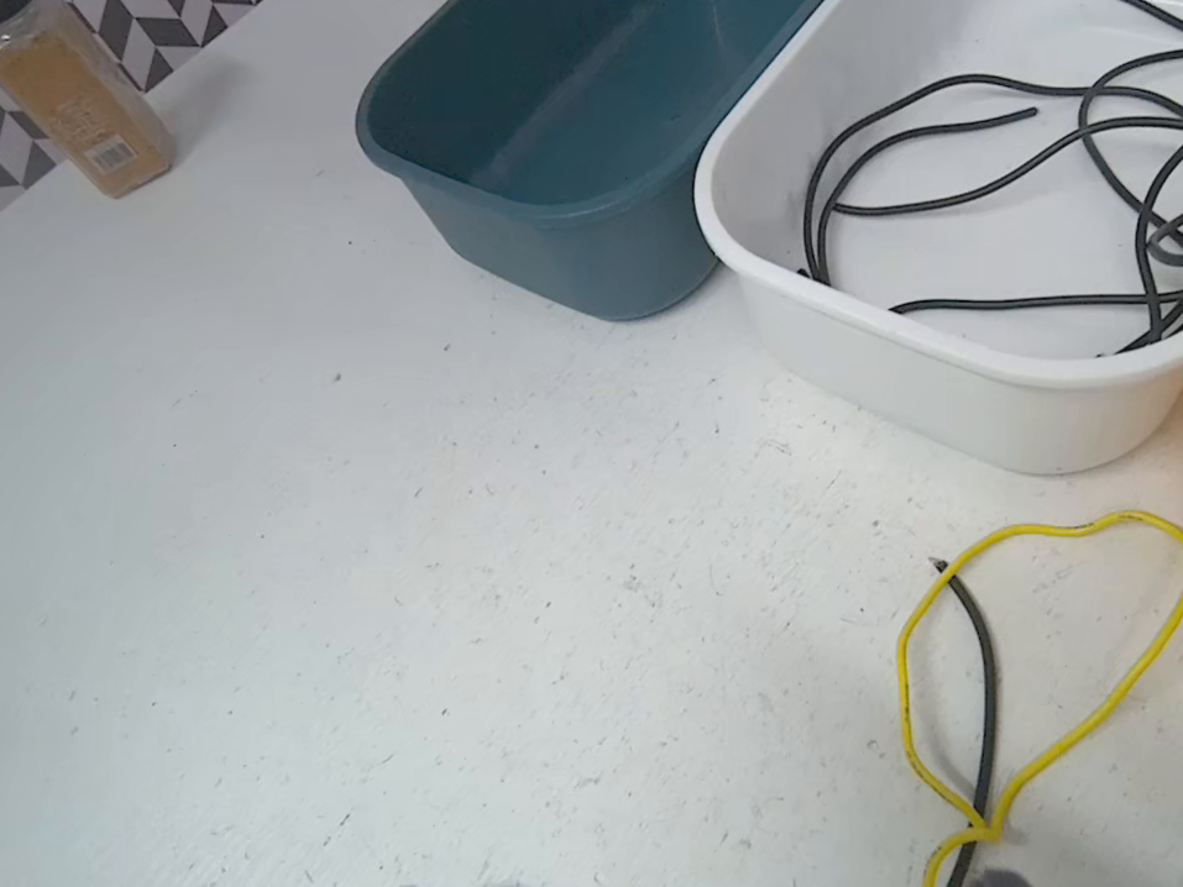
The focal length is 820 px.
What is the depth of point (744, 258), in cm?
25.7
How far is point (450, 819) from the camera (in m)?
0.262
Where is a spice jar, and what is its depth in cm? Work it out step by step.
Location: (71, 90)
Edge pixels: (20, 107), (97, 37)
Size in the image = √((97 - 20)² + (107 - 37)²) = 104 px
Real size ≈ 5.3 cm
Depth = focal length × real size / size in the image = 820 × 5.3 / 104 = 41.8 cm
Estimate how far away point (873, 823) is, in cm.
22.7
